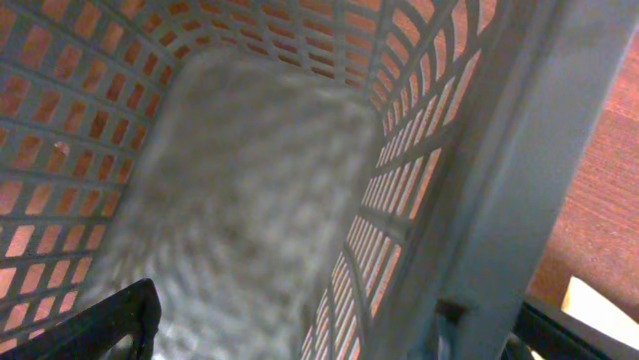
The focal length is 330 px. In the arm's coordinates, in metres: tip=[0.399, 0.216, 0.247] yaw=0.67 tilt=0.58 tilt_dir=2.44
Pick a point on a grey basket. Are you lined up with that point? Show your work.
Grey basket: at (499, 150)
Where the gripper would land: (346, 245)
Error right in the picture ≈ 0.043 m
Error up in the picture ≈ 0.037 m
Picture right, in the arm's axes = (cos(yaw), sin(yaw)) = (cos(0.67), sin(0.67)) = (0.784, 0.621)
Picture up, in the arm's axes = (-sin(yaw), cos(yaw)) = (-0.621, 0.784)
Move = error right × picture right + error up × picture up = 0.043 × (0.784, 0.621) + 0.037 × (-0.621, 0.784) = (0.011, 0.056) m
Goal = tip + move = (0.399, 0.216) + (0.011, 0.056) = (0.410, 0.272) m
Distance to move = √(0.011² + 0.056²) = 0.057 m
Lined up (within 0.02 m)? 0.057 ≥ 0.02, so no
